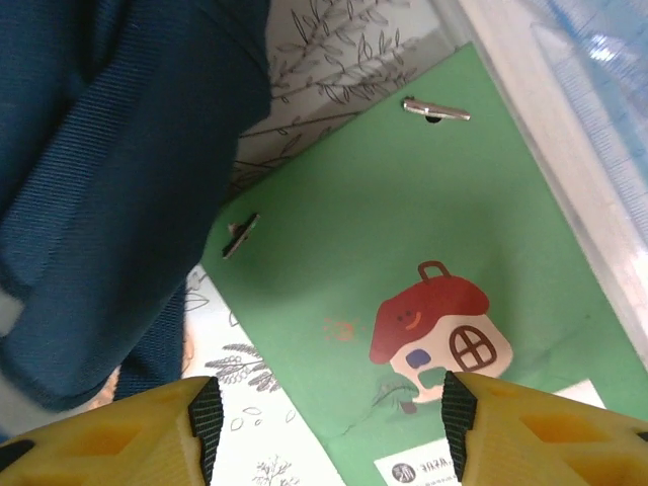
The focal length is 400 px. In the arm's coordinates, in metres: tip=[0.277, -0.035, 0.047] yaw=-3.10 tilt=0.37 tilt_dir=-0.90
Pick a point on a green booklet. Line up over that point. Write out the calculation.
Green booklet: at (405, 233)
Where the gripper would land: (346, 357)
Offset right in the picture ≈ 0.015 m
Offset up in the picture ≈ 0.035 m
Picture right, in the arm's axes = (cos(yaw), sin(yaw)) = (cos(-3.10), sin(-3.10)) = (-0.999, -0.042)
Picture up, in the arm's axes = (-sin(yaw), cos(yaw)) = (0.042, -0.999)
Move = offset right × picture right + offset up × picture up = 0.015 × (-0.999, -0.042) + 0.035 × (0.042, -0.999) = (-0.014, -0.036) m
Goal = tip + move = (0.277, -0.035) + (-0.014, -0.036) = (0.263, -0.071) m
Distance to move = √((-0.014)² + (-0.036)²) = 0.039 m
Lined up before the move (within 0.02 m)? 0.039 ≥ 0.02, so no
